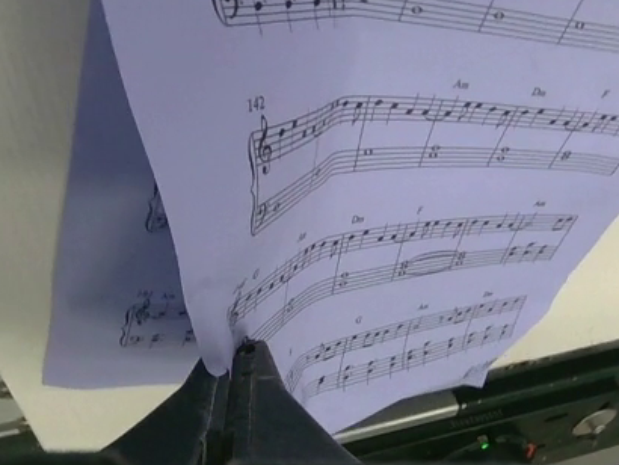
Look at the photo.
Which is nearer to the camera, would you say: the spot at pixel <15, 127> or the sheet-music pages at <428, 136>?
The spot at pixel <15, 127>.

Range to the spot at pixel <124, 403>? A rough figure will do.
23 cm.

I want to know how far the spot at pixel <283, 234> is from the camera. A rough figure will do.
15 cm.

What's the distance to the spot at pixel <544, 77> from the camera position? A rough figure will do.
18 cm.

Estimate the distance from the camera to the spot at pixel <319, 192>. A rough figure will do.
16 cm.

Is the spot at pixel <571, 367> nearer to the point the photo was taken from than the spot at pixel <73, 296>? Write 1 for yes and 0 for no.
0

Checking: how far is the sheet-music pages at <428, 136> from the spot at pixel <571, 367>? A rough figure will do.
23 cm.

